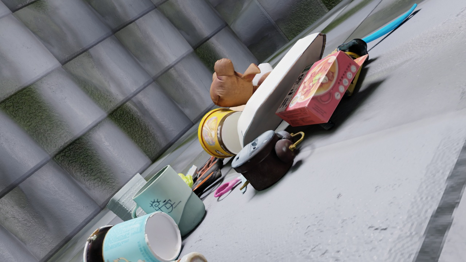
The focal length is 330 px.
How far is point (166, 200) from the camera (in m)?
0.544
